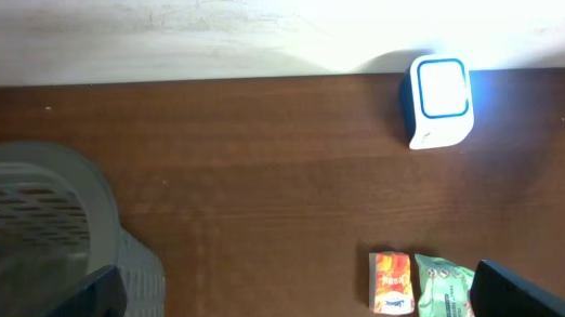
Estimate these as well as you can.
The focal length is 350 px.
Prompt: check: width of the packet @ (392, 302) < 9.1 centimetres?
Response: Yes

